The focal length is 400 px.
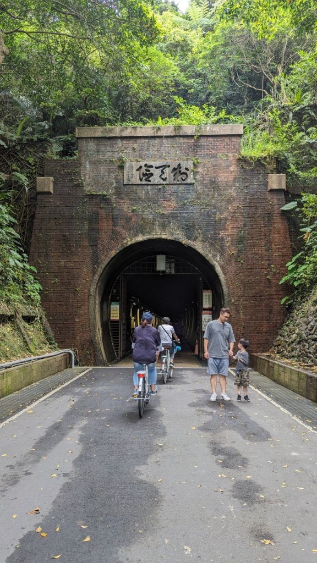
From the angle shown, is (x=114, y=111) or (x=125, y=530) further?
(x=114, y=111)

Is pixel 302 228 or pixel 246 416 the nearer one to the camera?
pixel 246 416

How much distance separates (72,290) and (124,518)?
34.2 feet

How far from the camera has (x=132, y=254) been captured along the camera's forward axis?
15.3m

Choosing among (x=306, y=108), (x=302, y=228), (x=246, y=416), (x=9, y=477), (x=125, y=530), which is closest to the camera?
(x=125, y=530)

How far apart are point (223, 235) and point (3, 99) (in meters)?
10.5

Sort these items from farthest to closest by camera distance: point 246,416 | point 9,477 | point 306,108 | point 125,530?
point 306,108
point 246,416
point 9,477
point 125,530

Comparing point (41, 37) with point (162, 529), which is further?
point (41, 37)

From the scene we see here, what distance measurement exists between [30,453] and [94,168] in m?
10.7

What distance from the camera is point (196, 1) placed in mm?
27969

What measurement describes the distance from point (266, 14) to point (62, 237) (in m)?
9.11

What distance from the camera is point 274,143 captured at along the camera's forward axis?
558 inches

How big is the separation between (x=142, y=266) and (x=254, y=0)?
442 inches

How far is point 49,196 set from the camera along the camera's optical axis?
13.5 metres

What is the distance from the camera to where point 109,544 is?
9.13 feet

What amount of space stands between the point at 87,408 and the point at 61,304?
6.76 m

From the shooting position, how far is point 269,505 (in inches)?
132

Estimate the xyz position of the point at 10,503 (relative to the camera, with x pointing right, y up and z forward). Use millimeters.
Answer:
(-1262, -1890, 3371)

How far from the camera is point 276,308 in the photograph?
41.7ft

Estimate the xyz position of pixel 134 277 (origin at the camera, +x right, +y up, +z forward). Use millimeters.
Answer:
(-1280, 191, 21172)

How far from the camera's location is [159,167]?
13508 mm

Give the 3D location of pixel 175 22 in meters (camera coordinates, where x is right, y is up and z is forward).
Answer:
(1.10, 16.53, 25.23)

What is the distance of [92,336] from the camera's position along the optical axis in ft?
43.0
